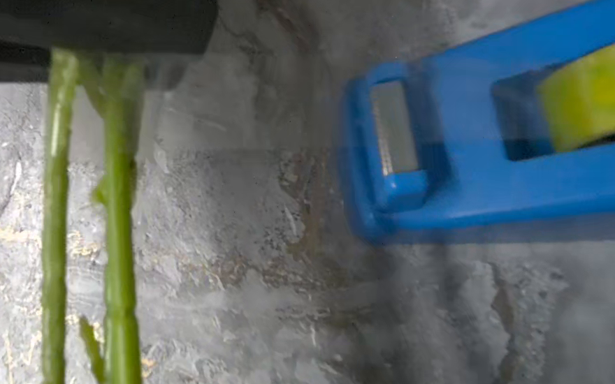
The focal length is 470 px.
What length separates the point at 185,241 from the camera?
0.588 ft

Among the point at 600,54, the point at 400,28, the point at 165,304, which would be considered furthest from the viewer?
the point at 400,28

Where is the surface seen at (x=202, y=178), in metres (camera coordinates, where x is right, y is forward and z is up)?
(-0.042, 0.184, 0.005)

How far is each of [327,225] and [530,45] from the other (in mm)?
77

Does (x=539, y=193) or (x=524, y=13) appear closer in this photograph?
(x=539, y=193)

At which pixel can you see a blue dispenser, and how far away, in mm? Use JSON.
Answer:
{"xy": [592, 107], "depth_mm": 140}

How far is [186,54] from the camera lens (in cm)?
9.5

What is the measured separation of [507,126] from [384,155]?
1.40 inches

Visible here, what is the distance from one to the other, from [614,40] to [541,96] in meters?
0.019

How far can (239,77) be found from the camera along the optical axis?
192 mm

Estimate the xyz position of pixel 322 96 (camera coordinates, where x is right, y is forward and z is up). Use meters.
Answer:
(0.003, 0.190, 0.035)

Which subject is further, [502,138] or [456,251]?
[456,251]

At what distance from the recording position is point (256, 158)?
0.186 metres

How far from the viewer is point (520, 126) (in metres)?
0.155

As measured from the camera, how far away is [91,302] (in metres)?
0.174

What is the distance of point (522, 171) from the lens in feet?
0.497

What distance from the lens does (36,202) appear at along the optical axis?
181mm

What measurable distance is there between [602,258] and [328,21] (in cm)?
11.4
